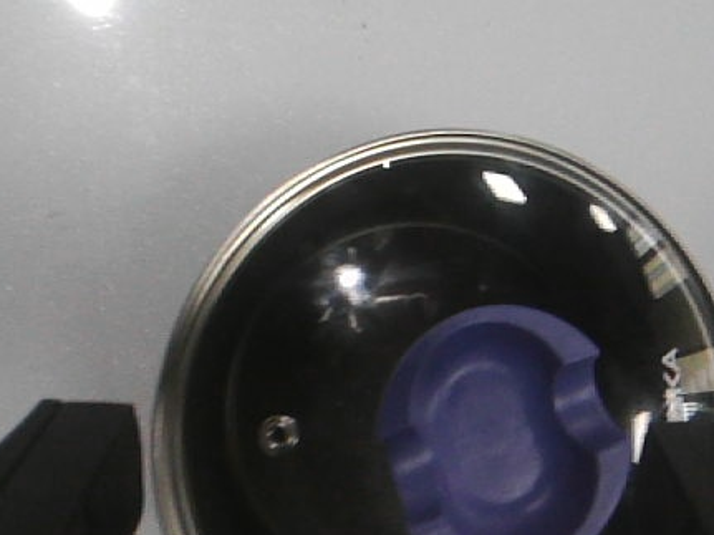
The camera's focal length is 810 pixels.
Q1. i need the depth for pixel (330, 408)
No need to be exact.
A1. Roughly 31 centimetres

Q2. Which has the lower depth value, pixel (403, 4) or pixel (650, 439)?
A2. Pixel (650, 439)

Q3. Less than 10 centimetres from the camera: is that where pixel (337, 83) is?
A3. No

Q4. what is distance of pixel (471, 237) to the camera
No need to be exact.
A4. Roughly 31 centimetres

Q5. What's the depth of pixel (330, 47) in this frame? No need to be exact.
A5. Roughly 34 centimetres

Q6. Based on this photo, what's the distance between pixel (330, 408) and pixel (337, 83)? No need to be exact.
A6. Roughly 13 centimetres

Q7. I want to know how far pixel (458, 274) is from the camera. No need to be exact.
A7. Roughly 31 centimetres

